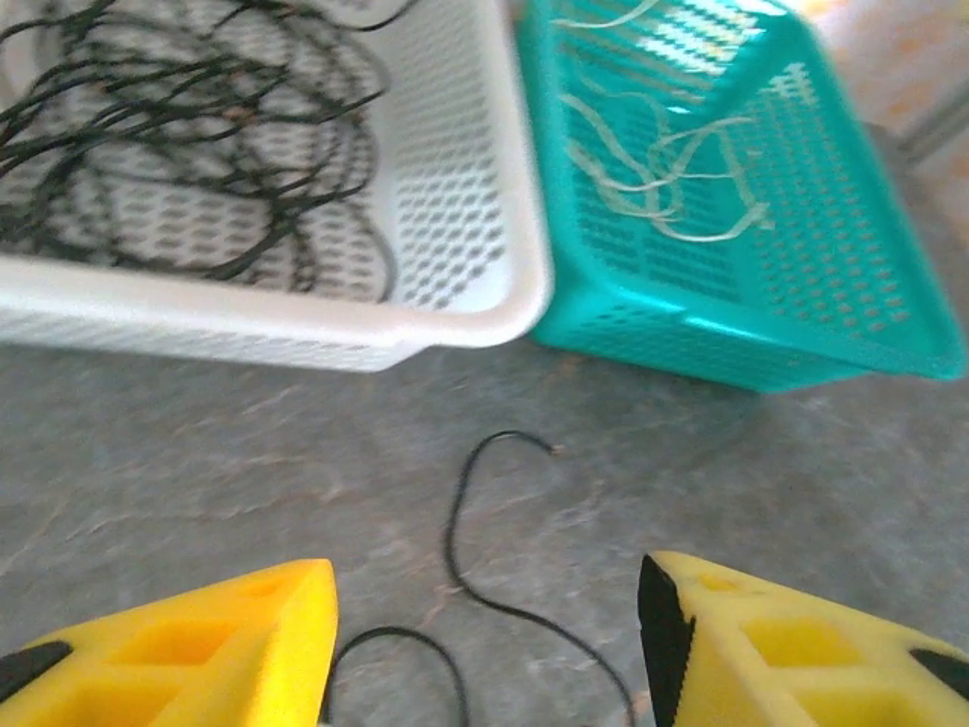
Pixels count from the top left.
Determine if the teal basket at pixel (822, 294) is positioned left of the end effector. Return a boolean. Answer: false
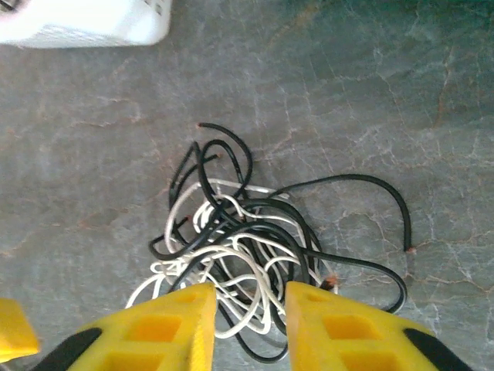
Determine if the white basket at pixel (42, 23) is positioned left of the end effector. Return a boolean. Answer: true
